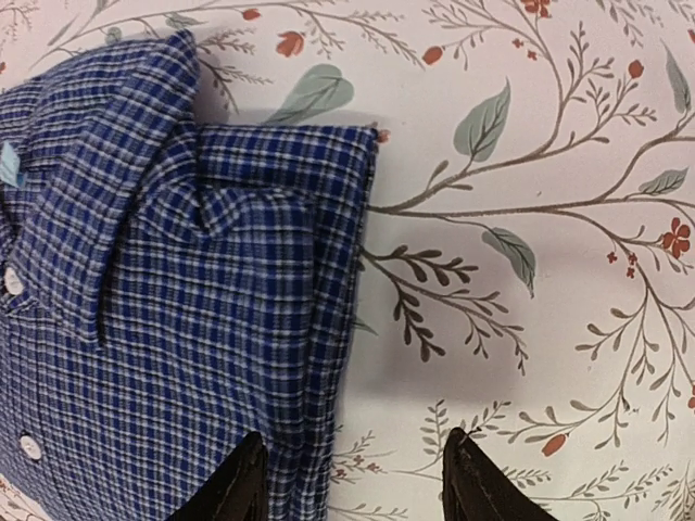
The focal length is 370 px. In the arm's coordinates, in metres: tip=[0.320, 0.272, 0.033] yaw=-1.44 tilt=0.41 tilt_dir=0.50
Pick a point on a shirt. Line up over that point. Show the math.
Shirt: at (163, 304)
Going straight down, the gripper lands at: (367, 399)
Gap right in the image ≈ -0.061 m
Gap up in the image ≈ 0.038 m
Image right, in the arm's axes = (cos(yaw), sin(yaw)) = (cos(-1.44), sin(-1.44)) = (0.130, -0.991)
Image up, in the arm's axes = (-sin(yaw), cos(yaw)) = (0.991, 0.130)
Move = gap right · image right + gap up · image up = -0.061 · (0.130, -0.991) + 0.038 · (0.991, 0.130) = (0.030, 0.065) m
Goal = tip + move = (0.320, 0.272) + (0.030, 0.065) = (0.350, 0.337) m
Distance to move = √(0.030² + 0.065²) = 0.072 m
Lined up already (within 0.02 m)? 0.072 ≥ 0.02, so no
